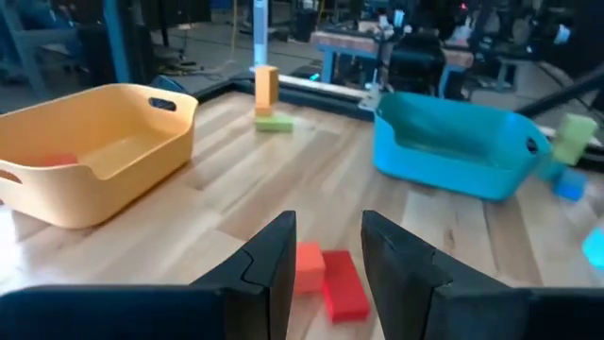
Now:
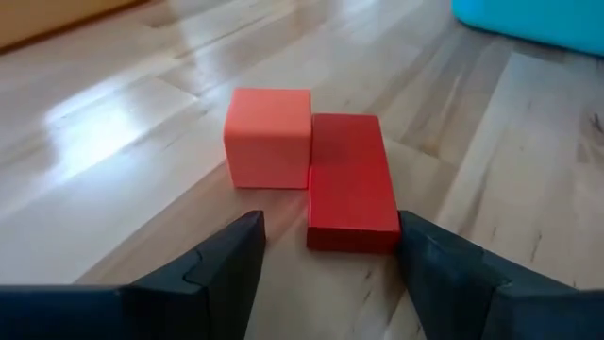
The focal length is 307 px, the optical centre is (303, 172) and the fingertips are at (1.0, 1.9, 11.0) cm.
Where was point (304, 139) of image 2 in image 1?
[322, 270]
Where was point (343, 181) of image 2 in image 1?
[338, 288]
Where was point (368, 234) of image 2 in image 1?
[354, 313]
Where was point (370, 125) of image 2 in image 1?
[346, 255]
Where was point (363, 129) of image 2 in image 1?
[343, 258]
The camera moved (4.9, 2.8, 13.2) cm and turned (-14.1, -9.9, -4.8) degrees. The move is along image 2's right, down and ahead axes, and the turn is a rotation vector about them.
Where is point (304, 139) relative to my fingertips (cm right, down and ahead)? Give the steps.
Match in image 1: (322, 270)
Lens distortion: small
Without the rotation = (322, 270) rotated by (14.1, 9.9, 4.8) degrees = (369, 196)
Shift in x = 369 − 304 = 65 px
Pixels from centre = 369 − 303 = 66 px
Depth = (focal length × move right − pixels from centre × move ahead) / shift = (307 × 4.9 − 66 × 13.2) / 65 = (1504.3 − 871.2) / 65 = 633.1 / 65 = 9.7 cm
Right of the camera = (x − centre x) × depth / focal length = (304 − 303) × 9.7 / 307 = 0.0 cm
Down from the camera = (y − centre y) × depth / focal length = (139 − 172) × 9.7 / 307 = -1.0 cm
From the fingertips = (right, down, depth) − fingertips = (0.0, -1.0, 9.7) − (1.0, 1.9, 11.0) = (-1.0, -2.9, -1.3) cm
Between the fingers? no
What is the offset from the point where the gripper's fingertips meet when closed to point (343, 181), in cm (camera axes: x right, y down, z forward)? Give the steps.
Match in image 1: (338, 288)
Lens distortion: small
Without the rotation = (338, 288) rotated by (14.1, 9.9, 4.8) degrees = (383, 214)
Shift in x = 383 − 343 = 40 px
Pixels from centre = 383 − 303 = 80 px
Depth = (focal length × move right − pixels from centre × move ahead) / shift = (307 × 4.9 − 80 × 13.2) / 40 = (1504.3 − 1056) / 40 = 448.3 / 40 = 11.2 cm
Right of the camera = (x − centre x) × depth / focal length = (343 − 303) × 11.2 / 307 = 1.5 cm
Down from the camera = (y − centre y) × depth / focal length = (181 − 172) × 11.2 / 307 = 0.3 cm
From the fingertips = (right, down, depth) − fingertips = (1.5, 0.3, 11.2) − (1.0, 1.9, 11.0) = (0.5, -1.6, 0.2) cm
Between the fingers? maybe
